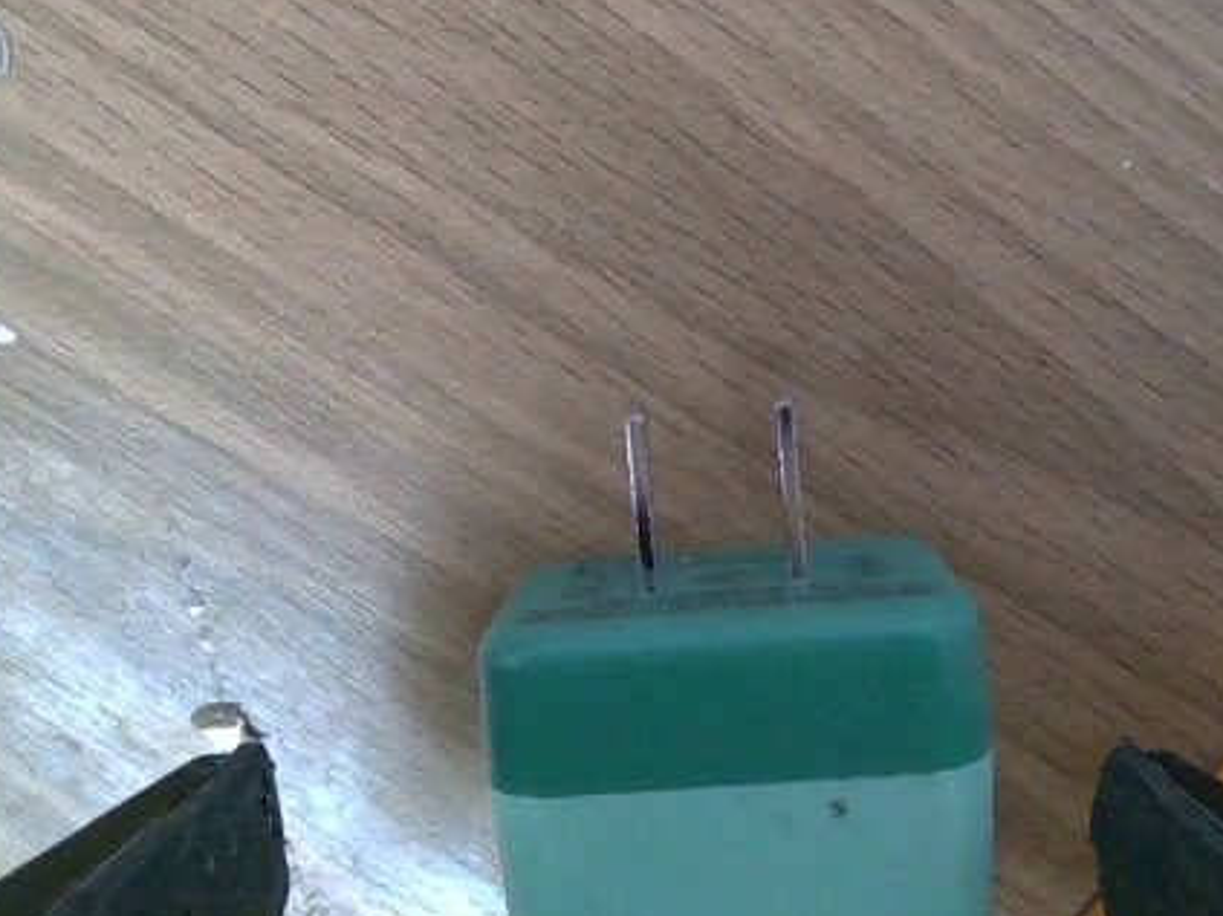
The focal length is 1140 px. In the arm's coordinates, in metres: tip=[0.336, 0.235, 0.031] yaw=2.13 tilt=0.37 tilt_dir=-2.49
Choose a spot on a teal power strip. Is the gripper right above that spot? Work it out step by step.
Teal power strip: pixel (744, 735)
Going straight down, the gripper lands at: (686, 817)
Gap right in the picture ≈ 0.004 m
Gap up in the picture ≈ 0.010 m
Picture right, in the arm's axes = (cos(yaw), sin(yaw)) = (cos(2.13), sin(2.13)) = (-0.531, 0.848)
Picture up, in the arm's axes = (-sin(yaw), cos(yaw)) = (-0.848, -0.531)
Move = gap right × picture right + gap up × picture up = 0.004 × (-0.531, 0.848) + 0.010 × (-0.848, -0.531) = (-0.011, -0.002) m
Goal = tip + move = (0.336, 0.235) + (-0.011, -0.002) = (0.325, 0.233) m
Length of the move = √((-0.011)² + (-0.002)²) = 0.011 m
Lined up (within 0.02 m)? 0.011 < 0.02, so yes
